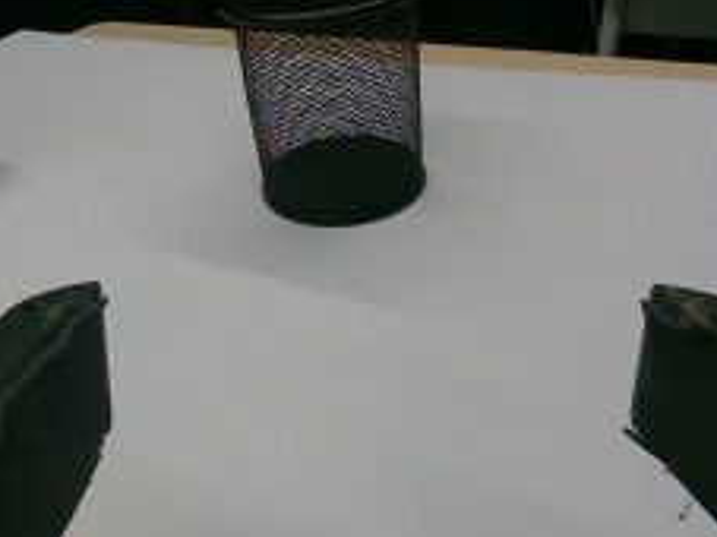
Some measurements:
Input: For my depth test, please say which of the surface at column 232, row 358 and the surface at column 342, row 200 is the farther object.
Output: The surface at column 342, row 200.
Input: Who is nearer to the camera, the surface at column 184, row 469 or the surface at column 405, row 7?
Output: The surface at column 184, row 469.
Input: Is the surface at column 399, row 279 nearer the camera than the surface at column 260, row 213 is? True or false?
Output: True.
Input: what is distance of the surface at column 263, row 42 to the camera
In centimeters, please.
Output: 27.6 centimeters.
Input: How far off is the surface at column 263, row 42 from the surface at column 399, row 279 (centimeters)?
Output: 11.1 centimeters.
Input: How far is the surface at column 232, row 358 to the surface at column 184, row 469 (centimeters)?
Output: 5.1 centimeters.
